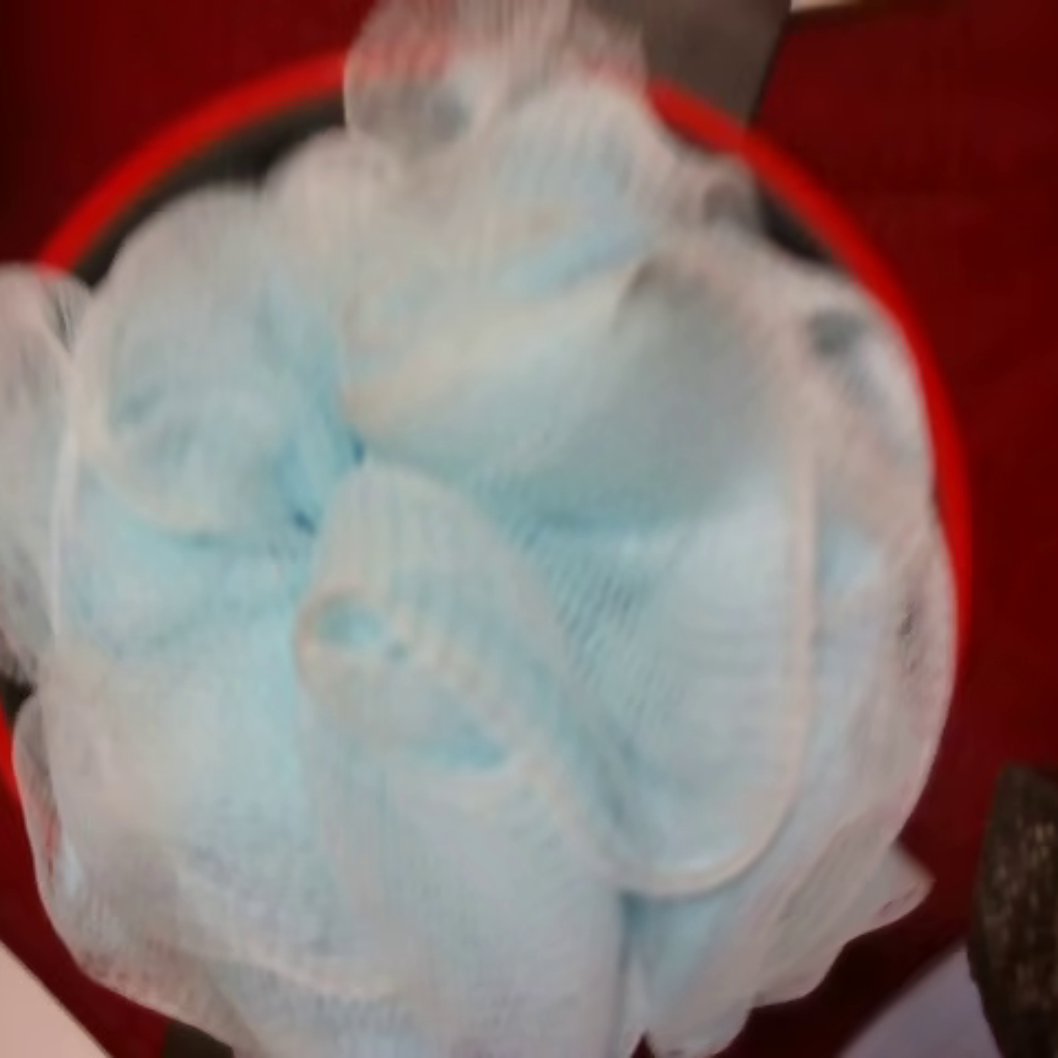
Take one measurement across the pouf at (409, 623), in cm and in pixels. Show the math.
Physical size ≈ 13.3 cm
Edges: (35, 871), (882, 310)
Size in pixels = √((882 - 35)² + (871 - 310)²) = 1016 px
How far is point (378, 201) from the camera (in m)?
0.155
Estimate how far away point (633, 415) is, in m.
0.139
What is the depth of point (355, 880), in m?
0.148
